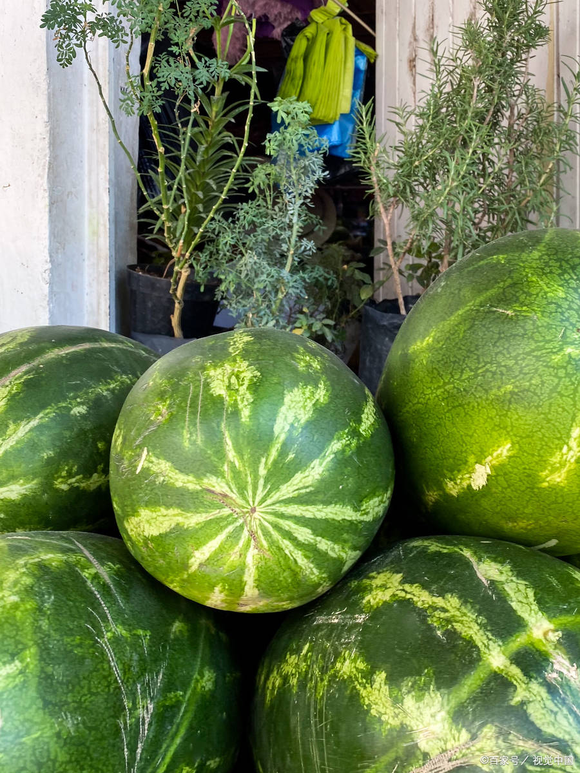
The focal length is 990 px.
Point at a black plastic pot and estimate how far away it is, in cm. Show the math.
Pixel: (379, 336)
Edges: (363, 382), (392, 298)
Size in the image = sqrt((392 - 363)^2 + (382 - 298)^2) = 89 px
True size: about 13.0 cm
Distance from the camera = focal length * true size / size in the image = 990 * 13.0 / 89 = 144.6 cm
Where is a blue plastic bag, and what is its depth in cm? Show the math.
Pixel: (345, 120)
Edges: (332, 154), (364, 54)
Size in the image = sqrt((364 - 332)^2 + (154 - 54)^2) = 105 px
True size: about 18.7 cm
Distance from the camera = focal length * true size / size in the image = 990 * 18.7 / 105 = 176.3 cm
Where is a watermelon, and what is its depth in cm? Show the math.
Pixel: (250, 469)
Edges: (159, 578), (340, 362)
Size in the image = sqrt((340 - 159)^2 + (578 - 362)^2) = 282 px
True size: about 20.9 cm
Distance from the camera = focal length * true size / size in the image = 990 * 20.9 / 282 = 73.4 cm
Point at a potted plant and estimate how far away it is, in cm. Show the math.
Pixel: (287, 243)
Edges: (273, 101), (298, 333)
Size in the image = sqrt((298 - 273)^2 + (333 - 101)^2) = 233 px
True size: about 32.9 cm
Distance from the camera = focal length * true size / size in the image = 990 * 32.9 / 233 = 139.8 cm
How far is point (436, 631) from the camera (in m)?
0.718
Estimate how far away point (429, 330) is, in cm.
78.8
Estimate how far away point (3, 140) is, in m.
1.276
